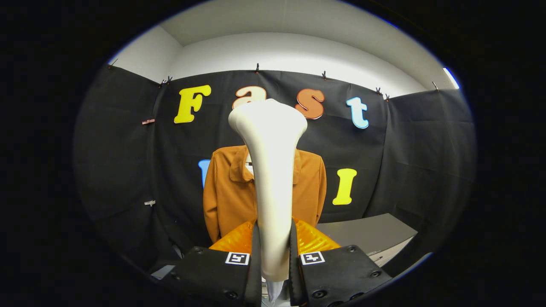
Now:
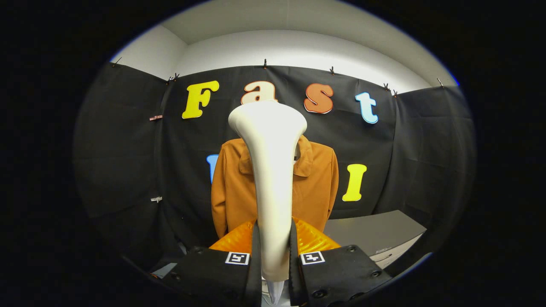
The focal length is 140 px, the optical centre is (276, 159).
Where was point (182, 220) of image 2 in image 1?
[176, 224]
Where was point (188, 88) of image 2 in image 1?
[181, 92]
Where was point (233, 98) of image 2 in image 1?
[225, 103]
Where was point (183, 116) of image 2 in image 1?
[175, 120]
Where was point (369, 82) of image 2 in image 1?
[361, 86]
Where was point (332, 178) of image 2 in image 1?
[320, 184]
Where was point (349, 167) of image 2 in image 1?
[339, 172]
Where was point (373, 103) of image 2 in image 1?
[364, 108]
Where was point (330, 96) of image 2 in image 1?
[321, 102]
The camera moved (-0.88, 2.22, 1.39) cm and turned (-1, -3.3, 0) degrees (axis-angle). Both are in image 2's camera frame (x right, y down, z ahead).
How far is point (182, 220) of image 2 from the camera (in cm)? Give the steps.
Same point in image 1: (176, 224)
Lens distortion: too large to triangulate
Depth ≈ 83.9 cm
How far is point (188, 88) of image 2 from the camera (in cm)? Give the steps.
Same point in image 1: (181, 92)
Lens distortion: too large to triangulate
Depth ≈ 76.8 cm
